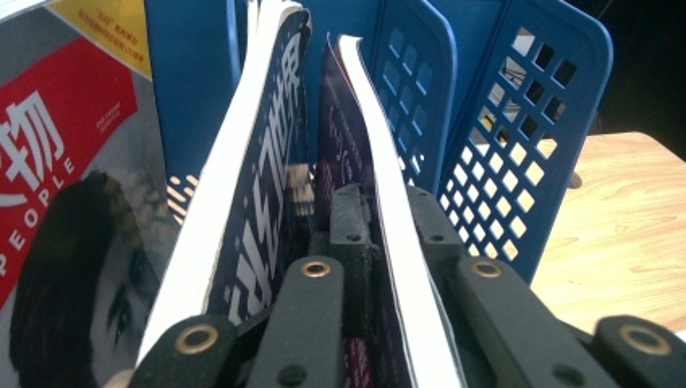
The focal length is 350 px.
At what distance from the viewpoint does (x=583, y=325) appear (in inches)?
14.12

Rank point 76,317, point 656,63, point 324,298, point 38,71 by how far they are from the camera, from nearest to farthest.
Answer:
1. point 324,298
2. point 38,71
3. point 76,317
4. point 656,63

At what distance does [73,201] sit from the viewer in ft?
0.478

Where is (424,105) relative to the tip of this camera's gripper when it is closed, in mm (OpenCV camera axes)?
(27, -47, 50)

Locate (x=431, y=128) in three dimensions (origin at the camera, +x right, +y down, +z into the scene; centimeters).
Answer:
(4.0, -2.9, 15.9)

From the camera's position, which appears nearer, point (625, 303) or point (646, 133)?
point (625, 303)

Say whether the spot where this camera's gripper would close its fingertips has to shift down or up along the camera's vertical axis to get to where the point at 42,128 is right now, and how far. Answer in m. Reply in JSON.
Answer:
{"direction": "up", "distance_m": 0.030}

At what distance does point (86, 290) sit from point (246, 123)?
12.3 centimetres

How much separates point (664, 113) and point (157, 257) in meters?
1.722

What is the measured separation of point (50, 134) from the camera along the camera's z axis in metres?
0.131

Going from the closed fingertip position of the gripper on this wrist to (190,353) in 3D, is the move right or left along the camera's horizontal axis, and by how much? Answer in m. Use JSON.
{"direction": "left", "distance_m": 0.034}

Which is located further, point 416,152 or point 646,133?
point 646,133

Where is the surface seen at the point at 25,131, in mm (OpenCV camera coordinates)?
(-108, -21, 119)

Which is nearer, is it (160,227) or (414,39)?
(414,39)

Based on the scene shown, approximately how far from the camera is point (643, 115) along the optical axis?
1.367 metres

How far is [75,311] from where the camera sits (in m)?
0.143

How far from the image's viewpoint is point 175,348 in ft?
0.174

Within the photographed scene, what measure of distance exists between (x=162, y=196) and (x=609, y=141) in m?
0.694

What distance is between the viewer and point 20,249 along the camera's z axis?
4.57 inches

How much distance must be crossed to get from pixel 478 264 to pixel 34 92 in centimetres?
15.3

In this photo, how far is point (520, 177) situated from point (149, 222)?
0.238 metres

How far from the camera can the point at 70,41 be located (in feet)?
0.445

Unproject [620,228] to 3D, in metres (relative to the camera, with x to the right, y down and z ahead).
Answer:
(0.370, 0.047, 0.462)

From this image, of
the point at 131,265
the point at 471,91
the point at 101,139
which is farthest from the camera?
the point at 471,91

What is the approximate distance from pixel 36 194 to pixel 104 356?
0.085 meters

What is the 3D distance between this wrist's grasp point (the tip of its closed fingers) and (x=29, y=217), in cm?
12.0

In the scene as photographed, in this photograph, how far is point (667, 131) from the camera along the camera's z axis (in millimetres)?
1286
